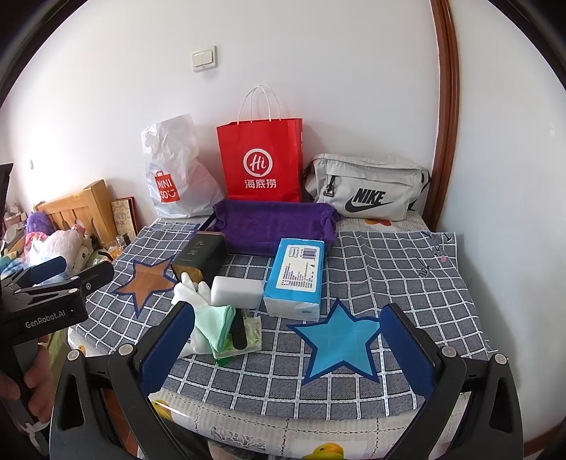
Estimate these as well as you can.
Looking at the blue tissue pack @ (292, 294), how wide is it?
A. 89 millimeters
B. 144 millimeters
A
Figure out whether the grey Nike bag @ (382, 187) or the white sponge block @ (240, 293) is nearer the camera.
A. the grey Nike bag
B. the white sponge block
B
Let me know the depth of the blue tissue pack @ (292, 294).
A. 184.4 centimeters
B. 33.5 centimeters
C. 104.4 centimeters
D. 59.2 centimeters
B
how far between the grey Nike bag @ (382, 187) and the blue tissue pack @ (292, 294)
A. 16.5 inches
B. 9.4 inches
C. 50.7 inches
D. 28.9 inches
A
